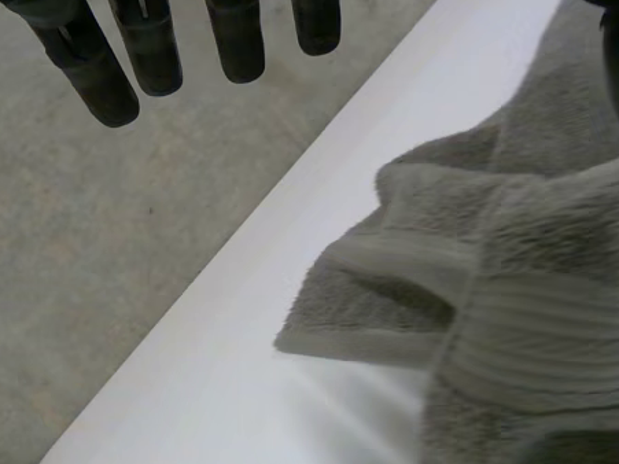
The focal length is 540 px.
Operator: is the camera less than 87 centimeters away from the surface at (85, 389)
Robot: Yes.
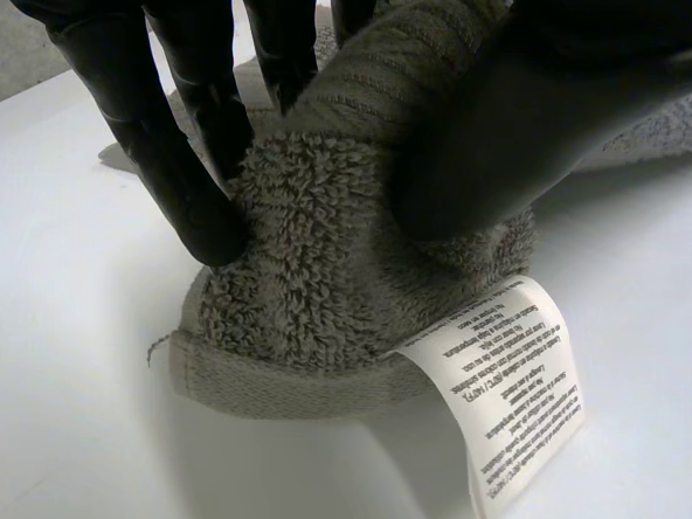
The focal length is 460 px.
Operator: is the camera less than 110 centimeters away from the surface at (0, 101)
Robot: Yes.
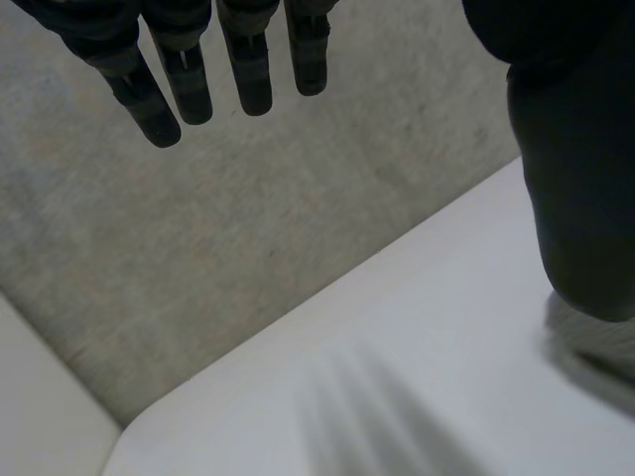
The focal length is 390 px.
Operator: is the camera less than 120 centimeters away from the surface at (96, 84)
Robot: Yes.
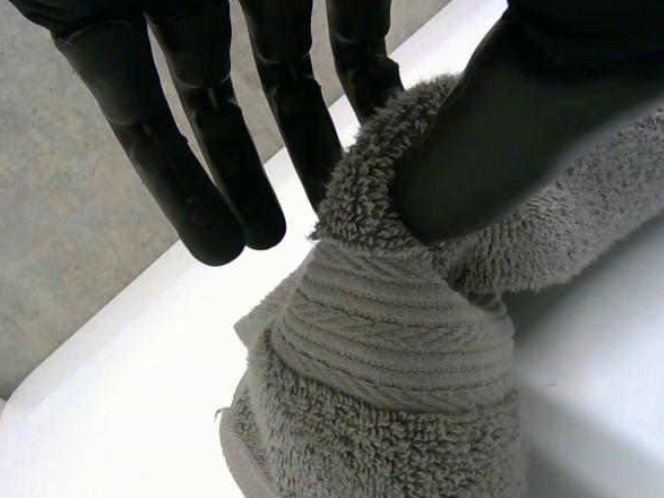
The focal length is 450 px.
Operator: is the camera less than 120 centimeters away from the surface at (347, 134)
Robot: Yes.
